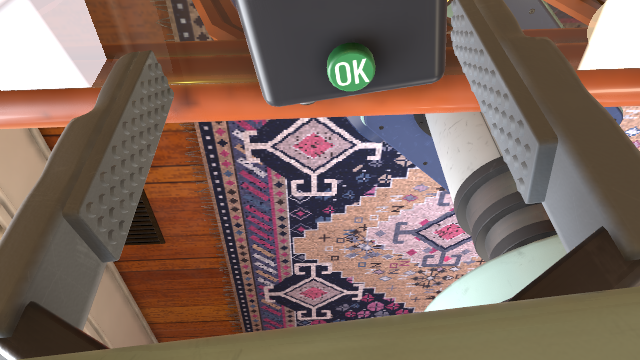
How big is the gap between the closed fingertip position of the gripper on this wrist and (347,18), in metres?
0.04

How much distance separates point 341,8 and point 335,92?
35 mm

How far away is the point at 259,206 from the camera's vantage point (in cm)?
132.1

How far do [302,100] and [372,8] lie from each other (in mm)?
46

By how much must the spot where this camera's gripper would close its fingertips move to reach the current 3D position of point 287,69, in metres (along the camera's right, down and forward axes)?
(-0.008, -0.006, 0.050)

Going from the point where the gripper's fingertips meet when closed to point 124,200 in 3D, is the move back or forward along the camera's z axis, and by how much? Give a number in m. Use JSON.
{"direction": "back", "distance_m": 0.029}

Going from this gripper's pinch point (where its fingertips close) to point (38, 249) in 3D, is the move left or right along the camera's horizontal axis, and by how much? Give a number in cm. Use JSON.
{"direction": "left", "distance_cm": 4.3}

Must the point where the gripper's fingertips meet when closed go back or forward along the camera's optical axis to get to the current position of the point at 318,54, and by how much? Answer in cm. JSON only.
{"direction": "forward", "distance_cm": 4.6}

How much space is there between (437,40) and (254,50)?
6.8cm

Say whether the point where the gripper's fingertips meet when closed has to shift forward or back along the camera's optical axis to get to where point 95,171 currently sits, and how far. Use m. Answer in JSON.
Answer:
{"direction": "back", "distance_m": 0.036}

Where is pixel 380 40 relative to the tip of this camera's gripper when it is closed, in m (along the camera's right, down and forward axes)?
(0.027, -0.015, 0.043)

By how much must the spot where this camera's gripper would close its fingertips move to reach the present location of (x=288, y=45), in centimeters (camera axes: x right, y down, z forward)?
(-0.7, -1.3, 4.3)

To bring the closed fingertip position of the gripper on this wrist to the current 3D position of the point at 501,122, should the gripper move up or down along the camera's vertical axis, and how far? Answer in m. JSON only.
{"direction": "down", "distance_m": 0.025}

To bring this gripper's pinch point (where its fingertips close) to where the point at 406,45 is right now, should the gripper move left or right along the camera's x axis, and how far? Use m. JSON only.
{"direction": "right", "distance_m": 0.037}

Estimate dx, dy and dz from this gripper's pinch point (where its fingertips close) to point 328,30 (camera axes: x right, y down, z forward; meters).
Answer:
(0.008, -0.017, 0.039)

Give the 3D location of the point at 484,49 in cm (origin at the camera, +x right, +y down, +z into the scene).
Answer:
(3.5, -2.8, 10.0)

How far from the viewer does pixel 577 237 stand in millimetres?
75

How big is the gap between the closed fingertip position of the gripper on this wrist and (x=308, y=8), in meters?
0.04

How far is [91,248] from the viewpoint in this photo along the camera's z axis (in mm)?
93

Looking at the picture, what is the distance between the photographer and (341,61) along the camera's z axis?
0.557 ft
